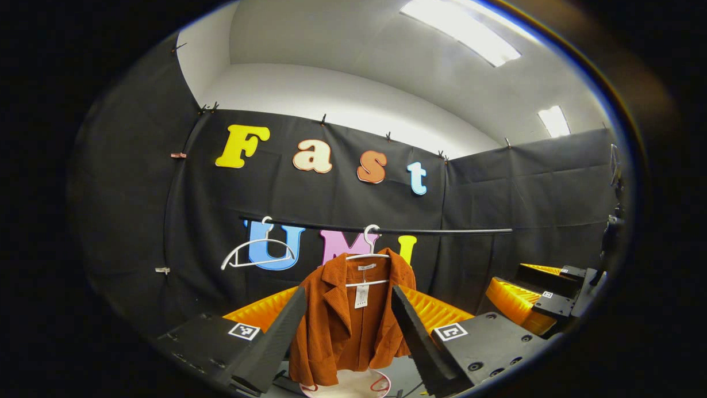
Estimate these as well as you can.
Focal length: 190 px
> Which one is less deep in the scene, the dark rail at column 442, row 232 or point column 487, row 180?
The dark rail at column 442, row 232.
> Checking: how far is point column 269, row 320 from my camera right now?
0.087m.
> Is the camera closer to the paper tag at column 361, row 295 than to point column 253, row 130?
Yes.
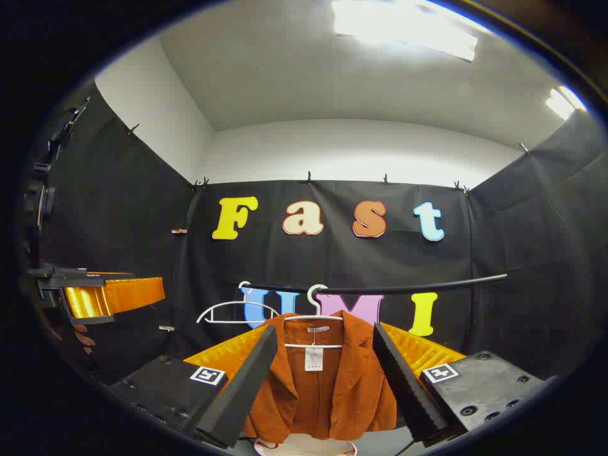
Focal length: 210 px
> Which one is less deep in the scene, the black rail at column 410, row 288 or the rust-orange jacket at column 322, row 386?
The black rail.
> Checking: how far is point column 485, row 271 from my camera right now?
0.815m.
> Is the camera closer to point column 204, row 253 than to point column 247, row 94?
Yes.
